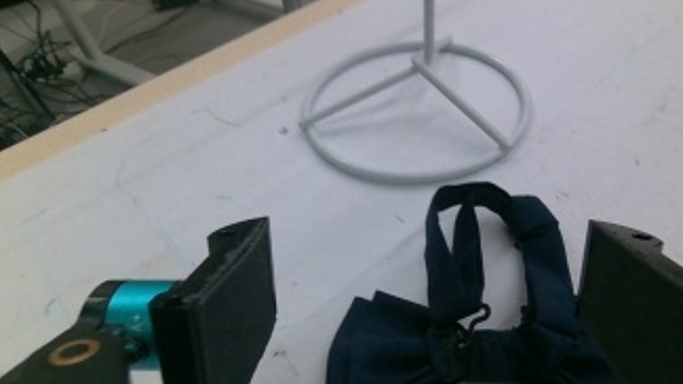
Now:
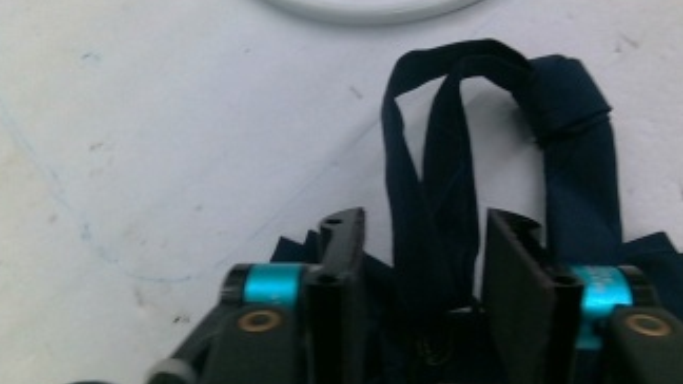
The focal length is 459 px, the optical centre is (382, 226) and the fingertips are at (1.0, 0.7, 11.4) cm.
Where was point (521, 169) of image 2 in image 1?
[510, 261]
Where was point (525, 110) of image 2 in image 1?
[509, 225]
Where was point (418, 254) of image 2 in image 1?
[448, 289]
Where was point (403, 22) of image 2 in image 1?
[428, 182]
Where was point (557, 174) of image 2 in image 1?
[531, 256]
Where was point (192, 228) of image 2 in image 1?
[290, 296]
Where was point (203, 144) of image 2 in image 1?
[299, 246]
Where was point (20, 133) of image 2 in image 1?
[171, 240]
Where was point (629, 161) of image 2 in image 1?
[573, 256]
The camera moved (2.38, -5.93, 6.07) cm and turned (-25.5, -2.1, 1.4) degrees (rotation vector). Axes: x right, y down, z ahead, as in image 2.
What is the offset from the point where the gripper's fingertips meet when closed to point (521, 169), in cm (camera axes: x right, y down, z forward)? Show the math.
In image 1: (510, 261)
Lens distortion: small
Corrected for the turn = (510, 261) rotated by (25.5, 2.1, -1.4) degrees = (537, 44)
Disparity in y = 44 - 169 = -125 px
Pixels from centre = 44 - 226 = -182 px
Depth = (focal length * move down - pixels from centre * move ahead) / disparity = (459 * (-5.93) - (-182) * 6.07) / (-125) = (-2721.87 - (-1104.74)) / (-125) = -1617.13 / (-125) = 12.9 cm
Right of the camera = (x - centre x) * depth / focal length = (521 - 382) * 12.9 / 459 = 3.9 cm
Down from the camera = (y - centre y) * depth / focal length = (169 - 226) * 12.9 / 459 = -1.6 cm
Offset = (right, down, depth) - fingertips = (3.9, -1.6, 12.9) - (1.0, 0.7, 11.4) = (2.9, -2.3, 1.5) cm
If I closed now, would that point be between the fingertips? no
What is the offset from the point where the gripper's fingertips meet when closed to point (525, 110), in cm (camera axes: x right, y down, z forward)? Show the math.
In image 1: (509, 225)
Lens distortion: small
Corrected for the turn = (509, 225) rotated by (25.5, 2.1, -1.4) degrees = (540, 1)
Disparity in y = 1 - 110 = -109 px
Pixels from centre = 1 - 226 = -225 px
Depth = (focal length * move down - pixels from centre * move ahead) / disparity = (459 * (-5.93) - (-225) * 6.07) / (-109) = (-2721.87 - (-1365.75)) / (-109) = -1356.12 / (-109) = 12.4 cm
Right of the camera = (x - centre x) * depth / focal length = (525 - 382) * 12.4 / 459 = 3.9 cm
Down from the camera = (y - centre y) * depth / focal length = (110 - 226) * 12.4 / 459 = -3.1 cm
Offset = (right, down, depth) - fingertips = (3.9, -3.1, 12.4) - (1.0, 0.7, 11.4) = (2.9, -3.8, 1.0) cm
If I closed now, would that point be between the fingertips? no
